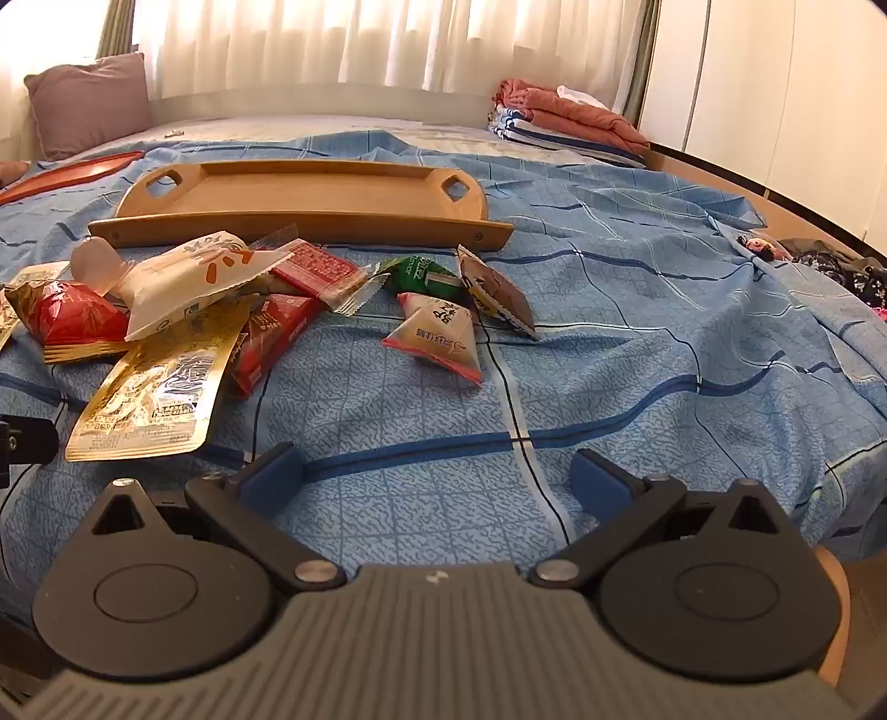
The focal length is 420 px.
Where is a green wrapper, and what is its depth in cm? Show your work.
Pixel: (414, 273)
Opposite edges: (377, 270), (461, 282)
Size in the image = √((461 − 377)² + (282 − 270)²) = 85 px
True size ≈ 4.9 cm
Depth = focal length × true size ÷ size in the image = 420 × 4.9 ÷ 85 = 24.2 cm
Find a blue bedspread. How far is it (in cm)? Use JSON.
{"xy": [679, 358], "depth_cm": 18.2}
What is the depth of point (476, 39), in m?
1.34
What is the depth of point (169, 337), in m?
0.16
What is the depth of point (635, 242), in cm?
37.2
